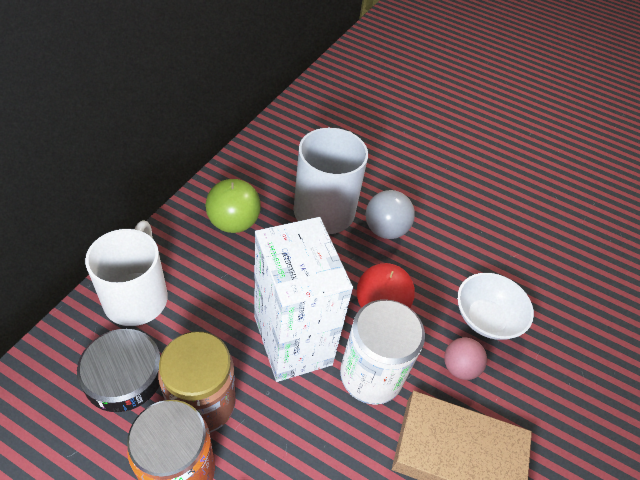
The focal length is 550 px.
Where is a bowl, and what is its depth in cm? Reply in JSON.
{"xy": [495, 306], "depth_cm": 71.6}
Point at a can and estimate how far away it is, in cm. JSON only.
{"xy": [381, 351], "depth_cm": 54.1}
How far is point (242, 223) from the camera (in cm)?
71.8
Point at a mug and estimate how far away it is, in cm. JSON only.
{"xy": [124, 265], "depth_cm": 67.6}
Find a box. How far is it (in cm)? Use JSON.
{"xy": [299, 296], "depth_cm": 50.4}
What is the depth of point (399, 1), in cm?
118.5
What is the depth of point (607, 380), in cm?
66.9
